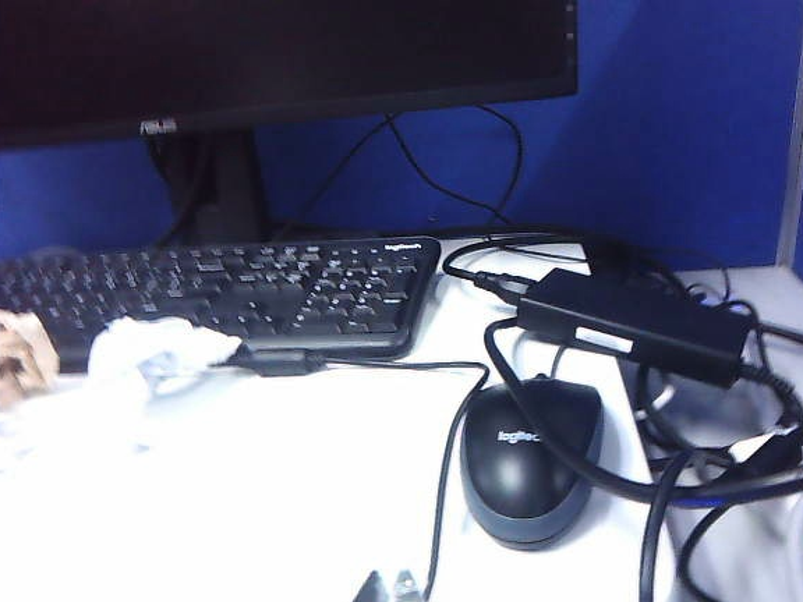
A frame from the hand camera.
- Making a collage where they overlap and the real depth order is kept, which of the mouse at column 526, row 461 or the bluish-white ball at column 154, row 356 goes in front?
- the mouse
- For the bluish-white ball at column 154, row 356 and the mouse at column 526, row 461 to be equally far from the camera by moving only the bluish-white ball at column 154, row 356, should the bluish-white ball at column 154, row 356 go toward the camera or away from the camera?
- toward the camera
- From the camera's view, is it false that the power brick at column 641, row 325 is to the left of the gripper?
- yes
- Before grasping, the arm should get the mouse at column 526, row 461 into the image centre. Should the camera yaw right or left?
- right
